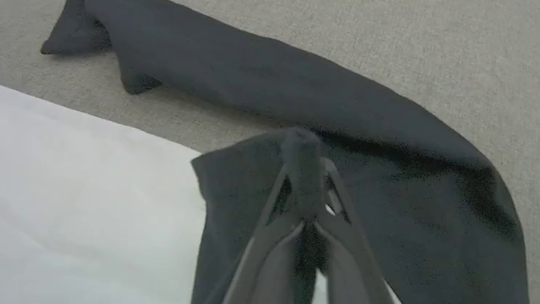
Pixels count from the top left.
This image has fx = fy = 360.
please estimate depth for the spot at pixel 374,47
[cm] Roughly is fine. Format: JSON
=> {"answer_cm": 28}
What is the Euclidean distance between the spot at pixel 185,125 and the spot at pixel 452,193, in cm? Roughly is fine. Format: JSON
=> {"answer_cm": 17}
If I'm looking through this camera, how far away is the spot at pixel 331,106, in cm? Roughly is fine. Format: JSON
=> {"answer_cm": 23}
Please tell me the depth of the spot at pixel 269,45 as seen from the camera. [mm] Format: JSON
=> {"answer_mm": 264}
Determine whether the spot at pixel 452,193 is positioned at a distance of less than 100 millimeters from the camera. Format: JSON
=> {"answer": false}
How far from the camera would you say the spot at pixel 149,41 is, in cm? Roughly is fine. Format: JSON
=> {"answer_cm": 26}
